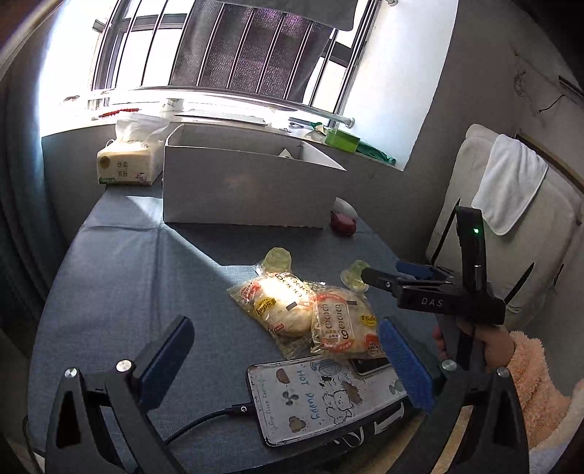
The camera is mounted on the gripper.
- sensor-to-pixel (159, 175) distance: 42.1 cm.
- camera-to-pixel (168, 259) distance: 24.9 cm.
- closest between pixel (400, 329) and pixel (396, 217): Pixel (400, 329).
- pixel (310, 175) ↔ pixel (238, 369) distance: 28.3 cm.
